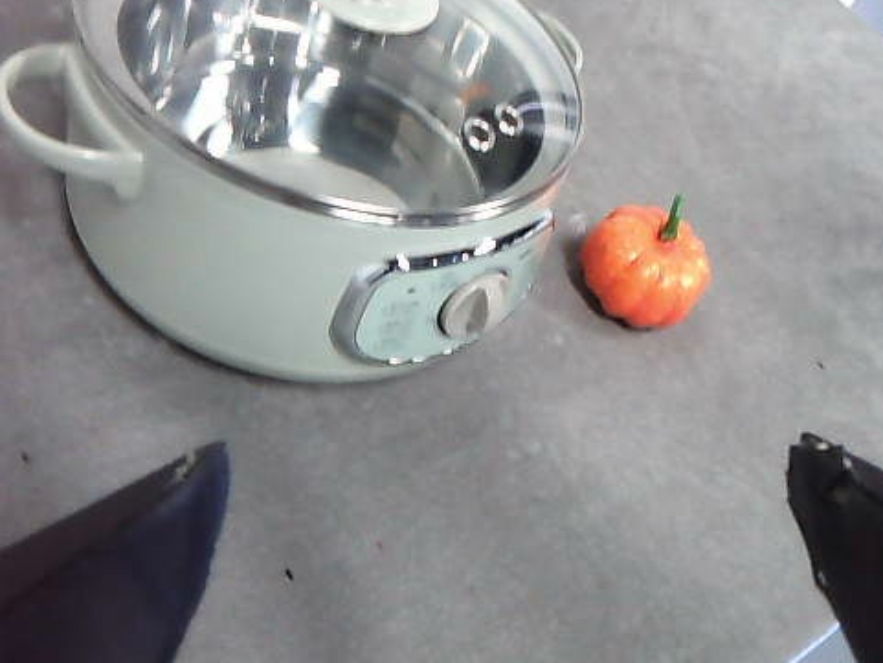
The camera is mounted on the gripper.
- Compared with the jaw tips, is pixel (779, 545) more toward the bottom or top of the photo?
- bottom
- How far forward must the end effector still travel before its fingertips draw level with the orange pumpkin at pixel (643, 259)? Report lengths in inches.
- ~15.1 inches
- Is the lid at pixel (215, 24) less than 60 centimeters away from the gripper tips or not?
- yes
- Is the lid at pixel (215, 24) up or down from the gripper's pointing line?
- up
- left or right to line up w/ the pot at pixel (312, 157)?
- left
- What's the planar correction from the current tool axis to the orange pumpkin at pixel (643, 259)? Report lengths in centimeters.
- right by 8.2 centimeters, down by 9.0 centimeters
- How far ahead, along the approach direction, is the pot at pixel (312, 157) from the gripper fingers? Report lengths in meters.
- ~0.414 meters
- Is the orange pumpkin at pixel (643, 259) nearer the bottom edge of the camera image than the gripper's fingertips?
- no
